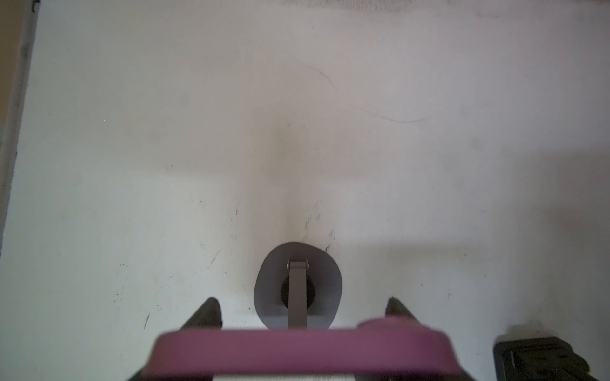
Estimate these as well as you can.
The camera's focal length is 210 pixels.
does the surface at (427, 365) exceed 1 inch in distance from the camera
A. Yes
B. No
A.
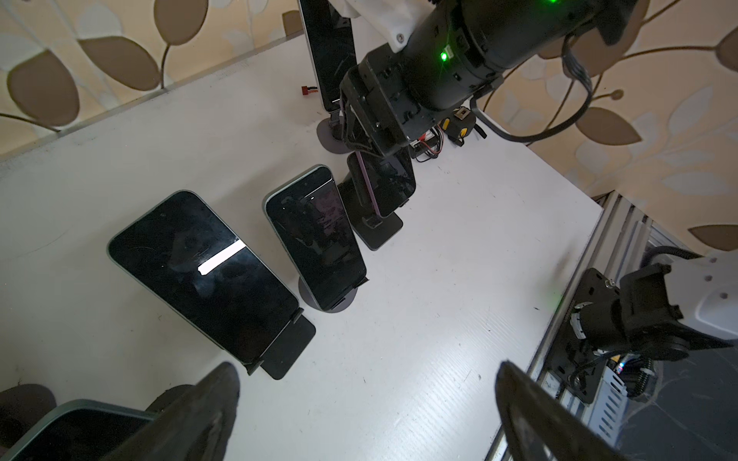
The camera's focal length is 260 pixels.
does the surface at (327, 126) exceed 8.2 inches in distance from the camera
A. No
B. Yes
B.
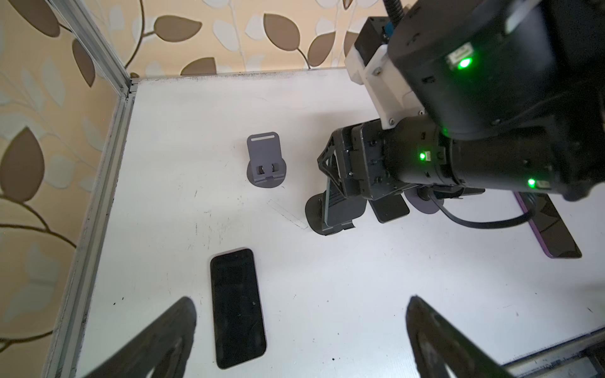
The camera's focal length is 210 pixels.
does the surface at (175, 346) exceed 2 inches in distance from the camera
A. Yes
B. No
A.
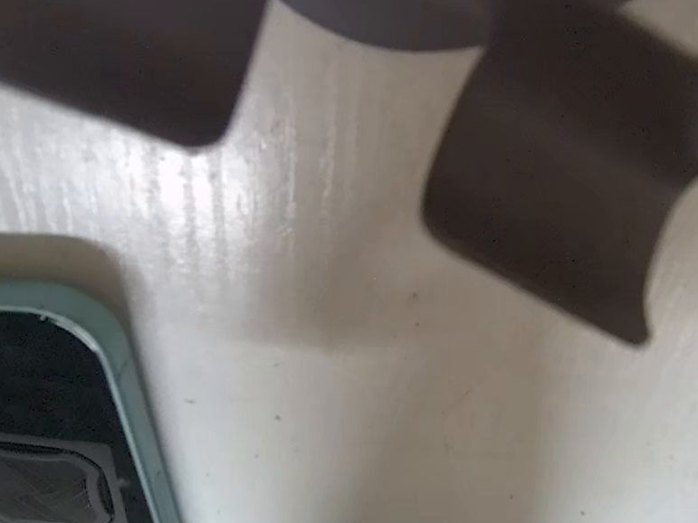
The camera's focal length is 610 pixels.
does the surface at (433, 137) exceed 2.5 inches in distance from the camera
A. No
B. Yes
B.
